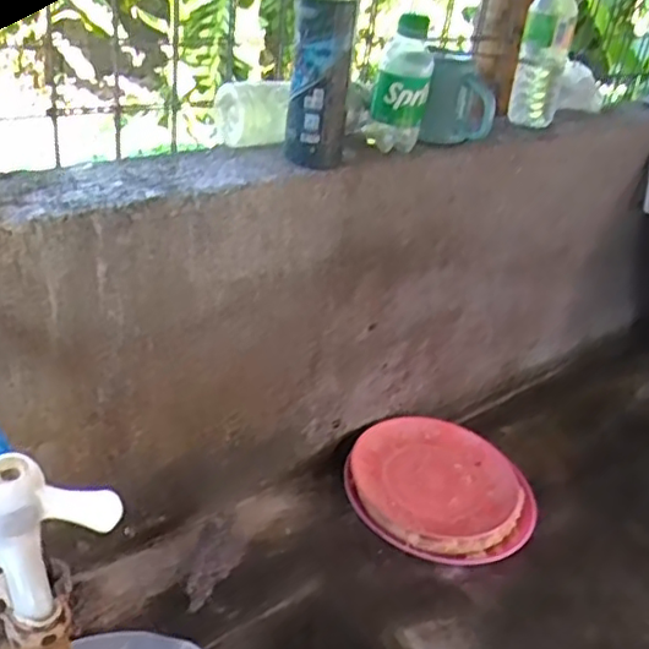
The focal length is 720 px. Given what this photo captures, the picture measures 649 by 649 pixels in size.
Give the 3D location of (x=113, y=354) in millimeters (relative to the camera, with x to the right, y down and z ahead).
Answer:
(-181, 26, 609)

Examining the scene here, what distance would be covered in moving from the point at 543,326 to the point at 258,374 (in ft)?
1.60

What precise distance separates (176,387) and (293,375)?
138 millimetres

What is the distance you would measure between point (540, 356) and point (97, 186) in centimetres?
72.5

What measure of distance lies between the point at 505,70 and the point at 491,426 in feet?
1.50

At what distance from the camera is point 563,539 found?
80.9 cm

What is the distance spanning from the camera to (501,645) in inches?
27.78

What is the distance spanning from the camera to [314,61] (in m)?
0.60

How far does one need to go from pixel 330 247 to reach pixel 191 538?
33.6 centimetres

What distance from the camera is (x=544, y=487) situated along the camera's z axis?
87.6 centimetres

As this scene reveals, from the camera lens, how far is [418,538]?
2.532 ft

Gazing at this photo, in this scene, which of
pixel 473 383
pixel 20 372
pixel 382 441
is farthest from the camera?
pixel 473 383

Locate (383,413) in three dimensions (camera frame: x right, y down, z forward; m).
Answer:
(0.074, 0.111, 0.895)

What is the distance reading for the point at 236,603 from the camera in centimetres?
69.7

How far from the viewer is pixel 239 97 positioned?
64.2 centimetres

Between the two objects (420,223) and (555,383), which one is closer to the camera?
(420,223)

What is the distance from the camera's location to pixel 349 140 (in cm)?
72.4

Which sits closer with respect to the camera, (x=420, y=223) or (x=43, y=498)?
(x=43, y=498)

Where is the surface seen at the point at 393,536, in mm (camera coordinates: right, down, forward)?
(75, 230, 777)

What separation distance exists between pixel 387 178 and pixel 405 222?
6.5 centimetres

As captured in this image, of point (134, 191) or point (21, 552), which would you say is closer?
point (21, 552)

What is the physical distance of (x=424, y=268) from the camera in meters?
0.81

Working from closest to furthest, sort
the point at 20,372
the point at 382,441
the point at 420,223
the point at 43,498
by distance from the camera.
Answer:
the point at 43,498, the point at 20,372, the point at 420,223, the point at 382,441
